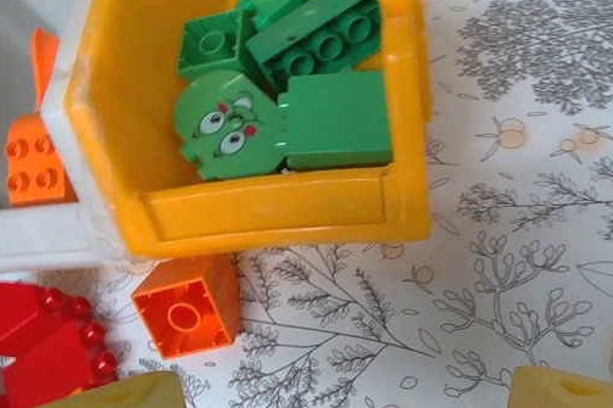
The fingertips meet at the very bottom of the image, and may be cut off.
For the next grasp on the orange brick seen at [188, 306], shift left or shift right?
left

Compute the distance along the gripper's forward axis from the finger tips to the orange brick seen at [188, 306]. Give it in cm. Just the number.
8.2

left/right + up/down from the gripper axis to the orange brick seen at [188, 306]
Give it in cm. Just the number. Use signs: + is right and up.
(-6.0, -4.0)

